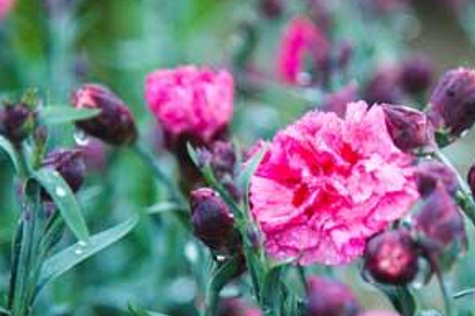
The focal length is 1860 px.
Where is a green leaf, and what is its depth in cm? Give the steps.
Pixel: (84, 250)
Endpoints: (41, 275), (135, 221)
Size in pixels = √((135 - 41)² + (275 - 221)²) = 108 px
Physical size ≈ 2.9 cm
Depth = focal length · physical size / size in pixels = 1860 · 2.9 / 108 = 49.9 cm
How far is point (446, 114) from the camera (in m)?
0.499
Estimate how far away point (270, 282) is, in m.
0.475
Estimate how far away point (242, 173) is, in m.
0.475
